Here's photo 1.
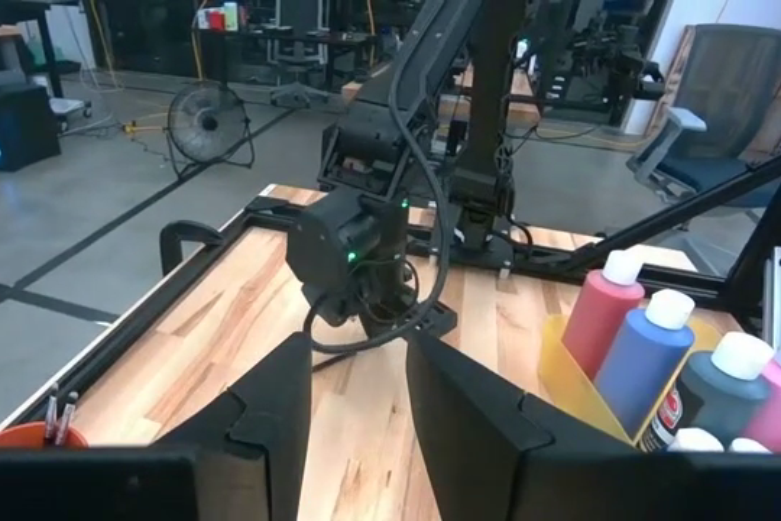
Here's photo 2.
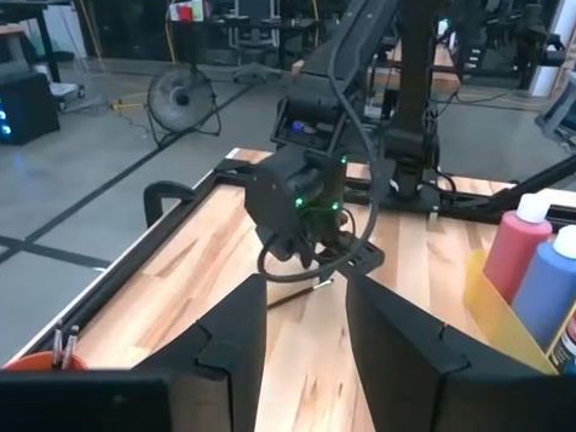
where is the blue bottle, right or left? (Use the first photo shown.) Right
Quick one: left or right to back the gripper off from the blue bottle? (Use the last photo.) Left
